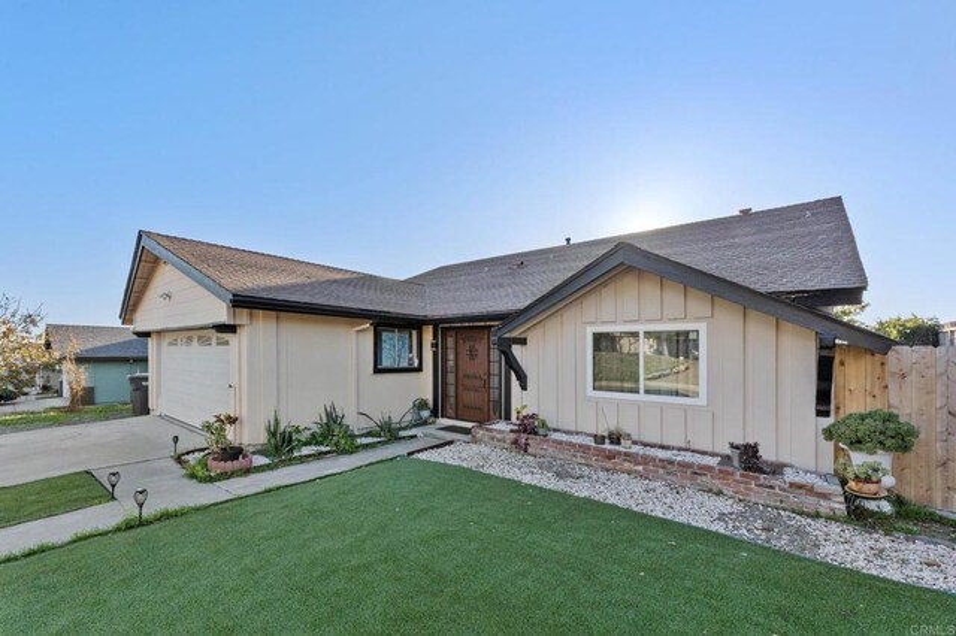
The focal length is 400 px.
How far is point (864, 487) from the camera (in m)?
4.453
